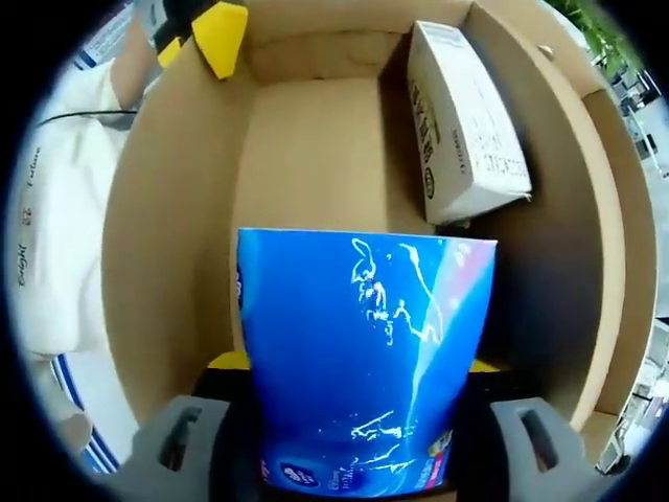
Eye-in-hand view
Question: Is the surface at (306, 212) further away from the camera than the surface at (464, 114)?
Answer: Yes.

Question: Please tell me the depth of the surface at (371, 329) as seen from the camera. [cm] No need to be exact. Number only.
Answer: 7

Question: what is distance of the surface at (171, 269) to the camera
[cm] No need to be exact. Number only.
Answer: 7

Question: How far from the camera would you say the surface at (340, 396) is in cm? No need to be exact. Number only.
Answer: 6

